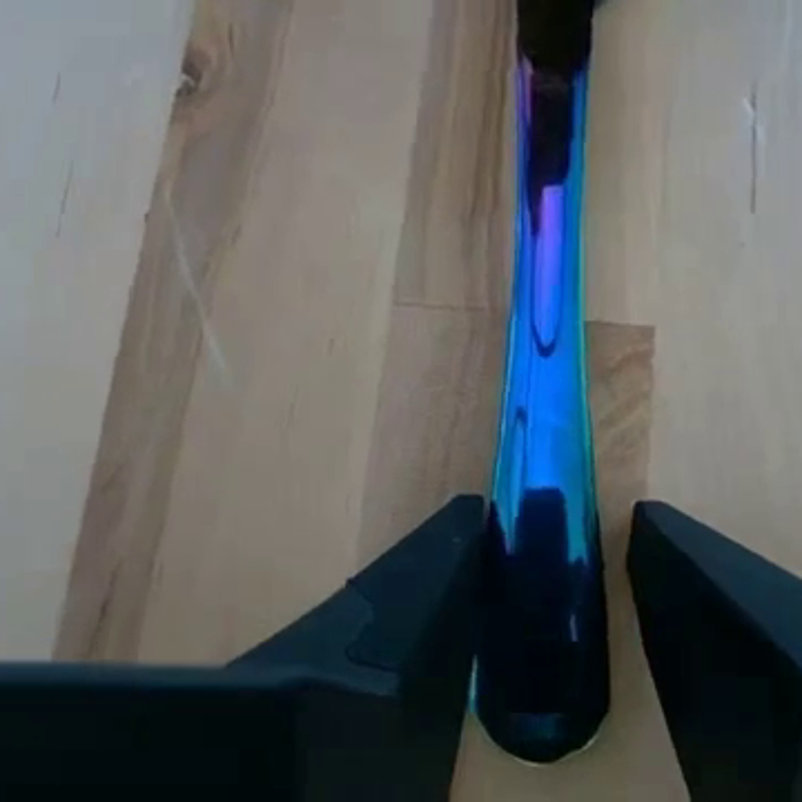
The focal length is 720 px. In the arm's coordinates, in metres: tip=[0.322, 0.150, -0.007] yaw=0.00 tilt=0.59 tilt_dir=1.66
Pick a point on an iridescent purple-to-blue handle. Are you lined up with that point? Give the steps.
Iridescent purple-to-blue handle: pixel (540, 676)
Spot straight below the gripper: (560, 534)
Error right in the picture ≈ -0.004 m
Error up in the picture ≈ -0.020 m
Picture right, in the arm's axes = (cos(yaw), sin(yaw)) = (cos(0.00), sin(0.00)) = (1.000, 0.000)
Picture up, in the arm's axes = (-sin(yaw), cos(yaw)) = (0.000, 1.000)
Move = error right * picture right + error up * picture up = -0.004 * (1.000, 0.000) + (-0.020) * (0.000, 1.000) = (-0.004, -0.020) m
New position = tip + move = (0.322, 0.150) + (-0.004, -0.020) = (0.318, 0.130) m
Distance to move = sqrt((-0.004)^2 + (-0.020)^2) = 0.02040 m
Lined up (within 0.02 m)? 0.02040 >= 0.02, so no
